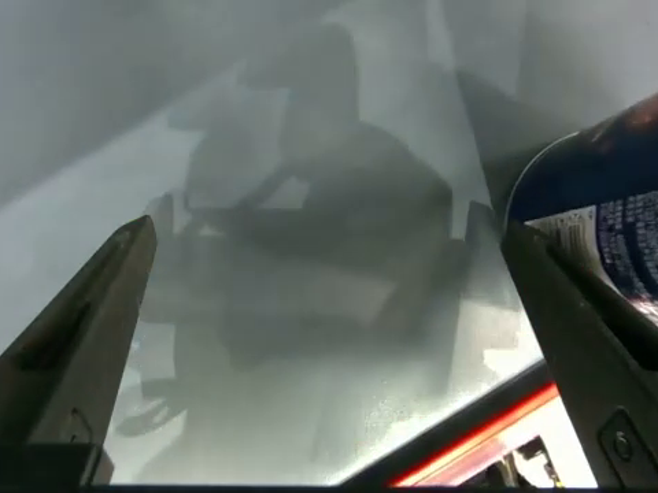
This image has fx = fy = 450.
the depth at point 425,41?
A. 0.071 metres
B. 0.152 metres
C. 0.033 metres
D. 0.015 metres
B
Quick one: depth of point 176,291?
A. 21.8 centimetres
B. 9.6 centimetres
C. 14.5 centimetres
C
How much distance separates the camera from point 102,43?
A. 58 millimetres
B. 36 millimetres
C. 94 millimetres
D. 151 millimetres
D
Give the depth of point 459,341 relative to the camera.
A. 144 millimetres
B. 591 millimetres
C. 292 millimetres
A
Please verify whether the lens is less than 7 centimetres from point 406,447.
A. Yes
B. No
B
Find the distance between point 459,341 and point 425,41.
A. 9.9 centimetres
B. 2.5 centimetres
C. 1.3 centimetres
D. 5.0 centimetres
A
